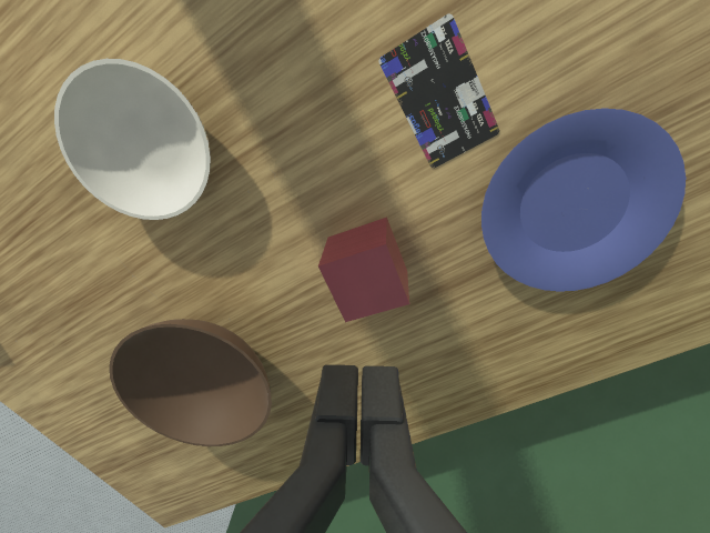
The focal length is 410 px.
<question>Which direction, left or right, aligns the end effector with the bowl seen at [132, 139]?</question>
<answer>left</answer>
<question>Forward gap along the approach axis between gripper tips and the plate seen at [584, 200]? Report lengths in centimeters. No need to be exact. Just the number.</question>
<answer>22</answer>
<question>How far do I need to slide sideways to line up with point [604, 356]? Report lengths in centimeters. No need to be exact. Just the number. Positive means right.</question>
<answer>22</answer>
